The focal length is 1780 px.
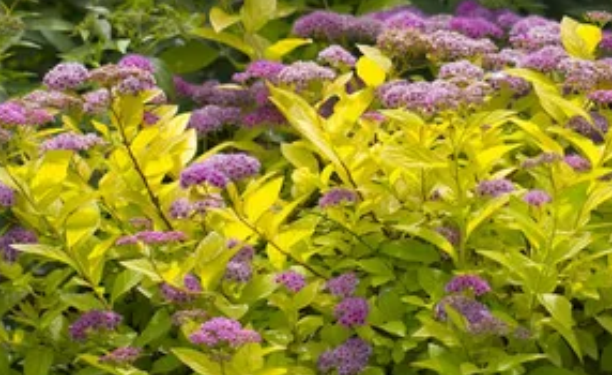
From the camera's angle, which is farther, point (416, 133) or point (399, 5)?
point (399, 5)

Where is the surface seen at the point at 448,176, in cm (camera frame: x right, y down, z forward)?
(27, -2, 331)

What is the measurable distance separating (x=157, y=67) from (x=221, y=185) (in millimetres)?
707

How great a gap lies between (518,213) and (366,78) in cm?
48

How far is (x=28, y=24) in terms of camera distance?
420 centimetres

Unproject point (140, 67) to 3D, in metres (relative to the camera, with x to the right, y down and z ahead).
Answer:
(-0.32, -0.23, 3.48)

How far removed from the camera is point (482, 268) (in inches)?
130

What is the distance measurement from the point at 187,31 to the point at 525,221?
112 cm

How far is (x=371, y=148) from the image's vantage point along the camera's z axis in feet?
11.2

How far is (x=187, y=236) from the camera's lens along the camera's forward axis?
3278mm

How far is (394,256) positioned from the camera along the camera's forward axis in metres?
3.39

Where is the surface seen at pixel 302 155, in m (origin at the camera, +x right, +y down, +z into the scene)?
(-0.01, -0.06, 3.52)

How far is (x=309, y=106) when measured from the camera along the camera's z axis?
135 inches

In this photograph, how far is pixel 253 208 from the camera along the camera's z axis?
3.32 metres

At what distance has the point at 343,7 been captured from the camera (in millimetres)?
4309

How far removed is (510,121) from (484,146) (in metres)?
0.24

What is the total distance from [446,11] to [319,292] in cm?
127

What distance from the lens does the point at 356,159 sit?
337 centimetres

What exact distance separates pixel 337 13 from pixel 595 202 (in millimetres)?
986
